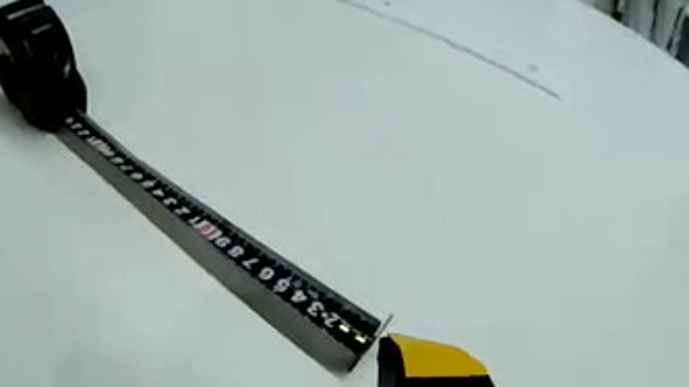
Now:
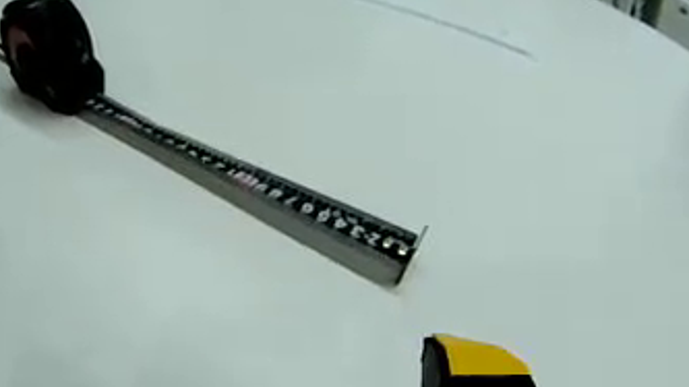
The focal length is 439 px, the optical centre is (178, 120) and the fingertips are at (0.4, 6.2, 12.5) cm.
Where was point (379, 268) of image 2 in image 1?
[333, 353]
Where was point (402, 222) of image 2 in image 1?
[366, 305]
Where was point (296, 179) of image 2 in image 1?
[261, 237]
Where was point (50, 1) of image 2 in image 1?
[34, 11]
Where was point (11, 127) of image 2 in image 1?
out of view
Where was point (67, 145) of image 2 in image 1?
[38, 165]
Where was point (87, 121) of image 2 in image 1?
[63, 140]
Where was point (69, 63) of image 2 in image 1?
[48, 77]
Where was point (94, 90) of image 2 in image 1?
[74, 106]
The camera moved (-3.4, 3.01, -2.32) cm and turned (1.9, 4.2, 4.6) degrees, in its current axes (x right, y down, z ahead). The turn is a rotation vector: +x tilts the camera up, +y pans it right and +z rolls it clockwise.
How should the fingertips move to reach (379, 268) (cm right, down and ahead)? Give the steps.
Same point in image 1: (333, 353)
Lens distortion: too large to triangulate
Depth: about 18.6 cm
Right of the camera: about 9.6 cm
Down from the camera: about 7.1 cm
From the fingertips = (right, down, depth) - fingertips = (9.6, 7.1, 18.6) - (0.4, 6.2, 12.5) = (9.2, 0.9, 6.1) cm
Would the fingertips close on that exact spot? no
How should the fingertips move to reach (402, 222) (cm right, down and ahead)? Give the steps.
Same point in image 1: (366, 305)
Lens distortion: too large to triangulate
Depth: about 20.7 cm
Right of the camera: about 11.9 cm
Down from the camera: about 5.4 cm
From the fingertips = (right, down, depth) - fingertips = (11.9, 5.4, 20.7) - (0.4, 6.2, 12.5) = (11.5, -0.8, 8.2) cm
Would the fingertips close on that exact spot? no
